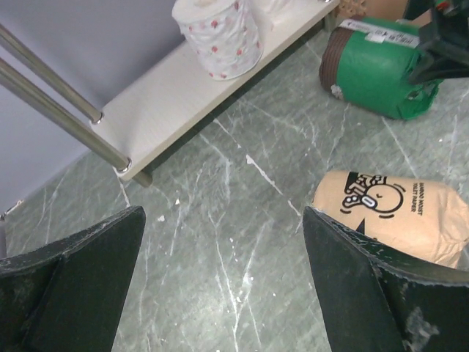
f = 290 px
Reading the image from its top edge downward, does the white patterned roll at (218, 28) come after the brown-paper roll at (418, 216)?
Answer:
no
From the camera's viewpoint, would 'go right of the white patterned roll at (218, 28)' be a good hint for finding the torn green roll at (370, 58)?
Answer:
yes
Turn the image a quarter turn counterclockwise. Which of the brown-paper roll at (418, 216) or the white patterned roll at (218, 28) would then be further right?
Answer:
the brown-paper roll
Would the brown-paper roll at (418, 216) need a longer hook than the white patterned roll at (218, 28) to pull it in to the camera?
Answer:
no
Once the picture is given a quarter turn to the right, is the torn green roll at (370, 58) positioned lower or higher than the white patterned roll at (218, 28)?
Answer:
lower
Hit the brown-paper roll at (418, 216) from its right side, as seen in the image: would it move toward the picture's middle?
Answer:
yes
